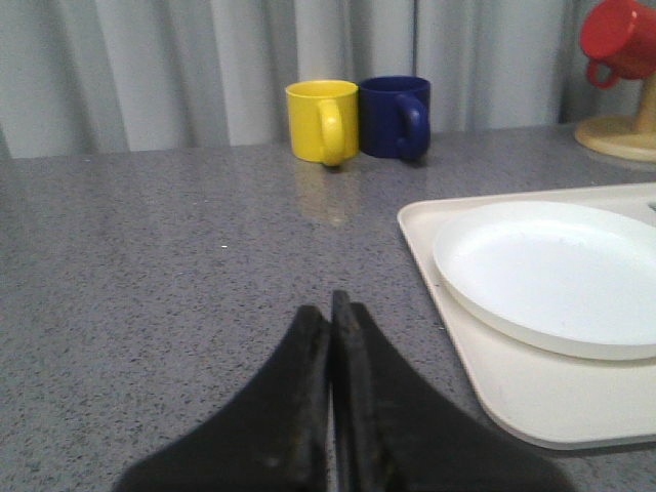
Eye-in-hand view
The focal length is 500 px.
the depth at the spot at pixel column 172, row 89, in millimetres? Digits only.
665

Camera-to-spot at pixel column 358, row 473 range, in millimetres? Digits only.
77

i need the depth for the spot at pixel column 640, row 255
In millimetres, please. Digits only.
392

